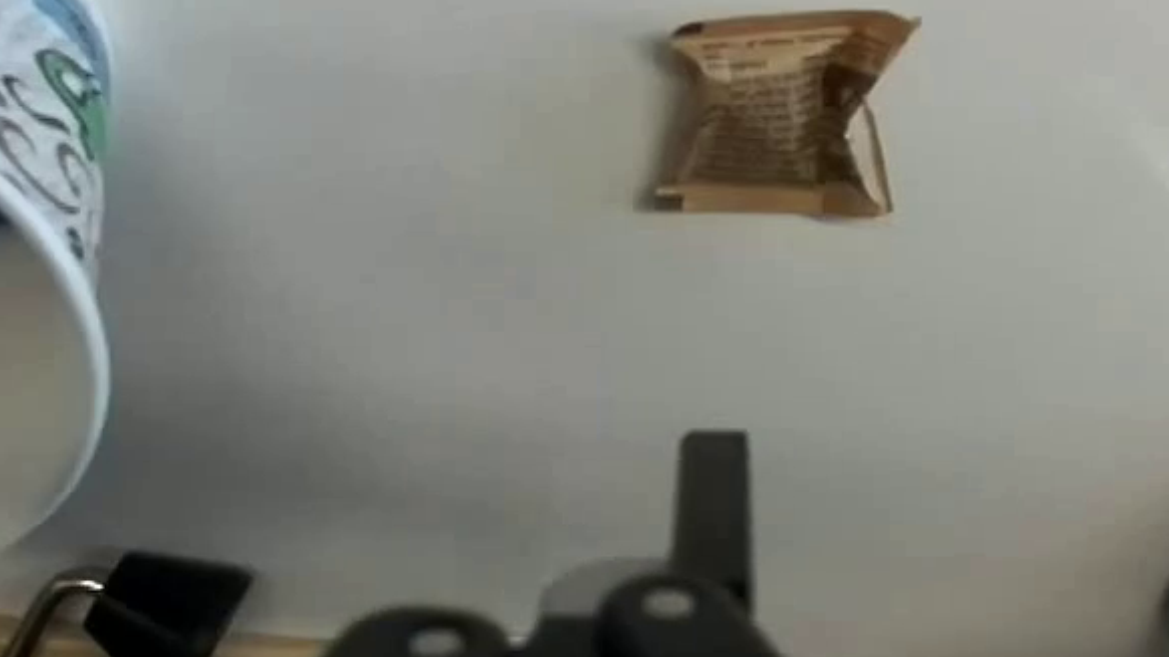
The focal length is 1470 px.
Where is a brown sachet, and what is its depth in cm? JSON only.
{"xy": [772, 155], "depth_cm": 34.0}
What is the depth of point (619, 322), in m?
0.363
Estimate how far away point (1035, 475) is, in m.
0.413
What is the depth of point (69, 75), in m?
0.254
